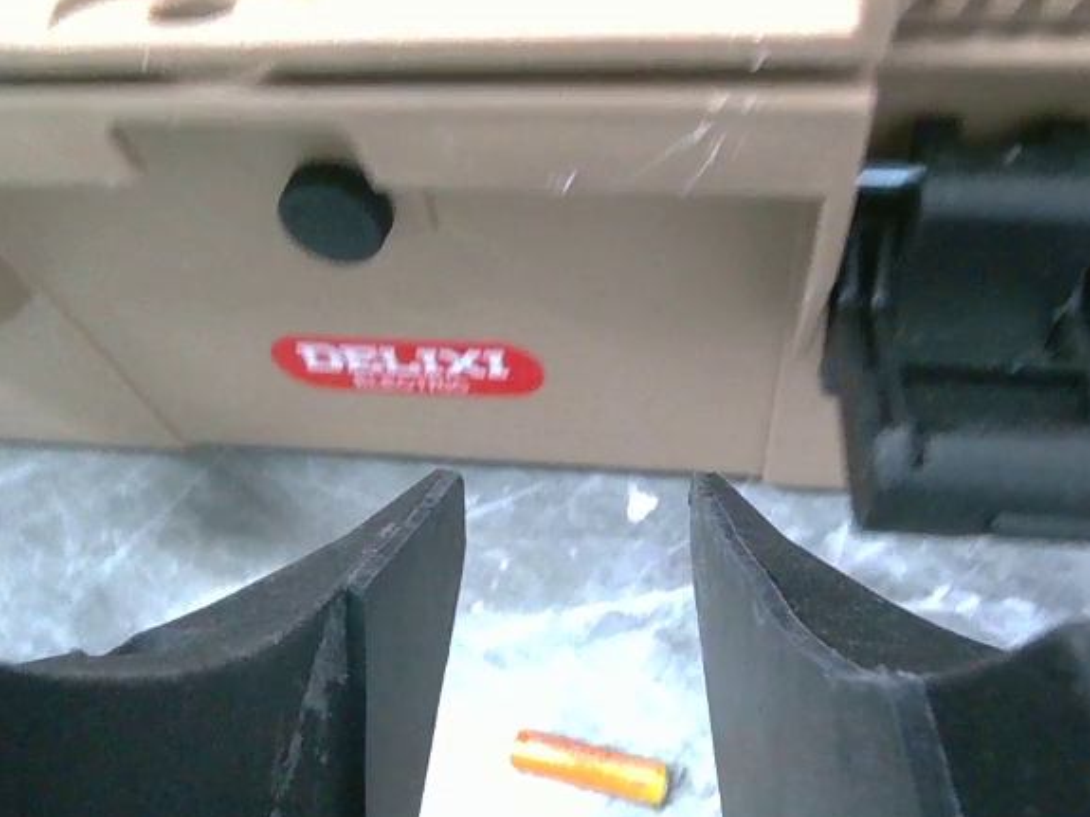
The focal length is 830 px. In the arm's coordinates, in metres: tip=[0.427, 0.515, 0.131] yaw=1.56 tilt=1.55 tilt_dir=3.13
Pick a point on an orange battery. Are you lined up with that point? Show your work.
Orange battery: pixel (626, 776)
Where the gripper would land, going straight down: (622, 696)
Error right in the picture ≈ 0.001 m
Error up in the picture ≈ -0.023 m
Picture right, in the arm's axes = (cos(yaw), sin(yaw)) = (cos(1.56), sin(1.56)) = (0.011, 1.000)
Picture up, in the arm's axes = (-sin(yaw), cos(yaw)) = (-1.000, 0.011)
Move = error right * picture right + error up * picture up = 0.001 * (0.011, 1.000) + (-0.023) * (-1.000, 0.011) = (0.023, 0.001) m
Target = tip + move = (0.427, 0.515) + (0.023, 0.001) = (0.450, 0.516) m
Distance to move = sqrt(0.023^2 + 0.001^2) = 0.023 m
Lined up (within 0.02 m)? 0.023 >= 0.02, so no
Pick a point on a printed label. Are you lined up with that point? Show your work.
Printed label: pixel (351, 364)
Where the gripper would land, going straight down: (622, 696)
Error right in the picture ≈ -0.070 m
Error up in the picture ≈ 0.072 m
Picture right, in the arm's axes = (cos(yaw), sin(yaw)) = (cos(1.56), sin(1.56)) = (0.011, 1.000)
Picture up, in the arm's axes = (-sin(yaw), cos(yaw)) = (-1.000, 0.011)
Move = error right * picture right + error up * picture up = -0.070 * (0.011, 1.000) + 0.072 * (-1.000, 0.011) = (-0.073, -0.069) m
Target = tip + move = (0.427, 0.515) + (-0.073, -0.069) = (0.354, 0.446) m
Distance to move = sqrt((-0.073)^2 + (-0.069)^2) = 0.100 m
Lined up (within 0.02 m)? 0.100 >= 0.02, so no
